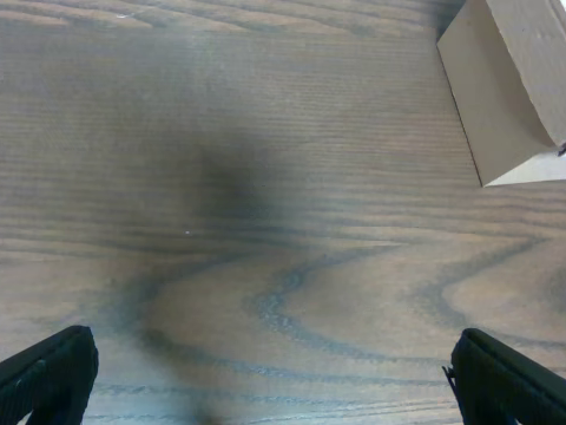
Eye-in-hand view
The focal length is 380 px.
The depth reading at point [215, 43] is 29.7 cm.
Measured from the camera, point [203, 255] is 24.3 cm away.
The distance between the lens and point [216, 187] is 25.9 cm.
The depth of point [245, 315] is 23.6 cm.
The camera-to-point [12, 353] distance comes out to 20.9 cm.
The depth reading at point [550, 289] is 27.2 cm.
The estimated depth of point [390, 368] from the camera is 23.8 cm.
